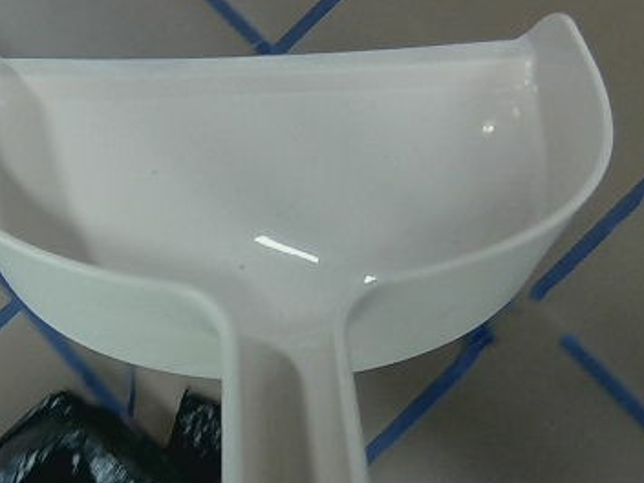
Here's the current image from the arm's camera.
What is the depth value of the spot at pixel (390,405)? Approximately 21.6 inches.
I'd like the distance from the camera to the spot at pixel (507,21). Its depth is about 23.6 inches.
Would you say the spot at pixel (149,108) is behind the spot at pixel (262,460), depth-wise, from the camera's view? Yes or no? Yes
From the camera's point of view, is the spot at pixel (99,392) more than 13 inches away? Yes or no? Yes
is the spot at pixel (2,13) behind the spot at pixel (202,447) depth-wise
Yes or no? Yes
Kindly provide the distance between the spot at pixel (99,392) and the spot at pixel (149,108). approx 12.9 inches
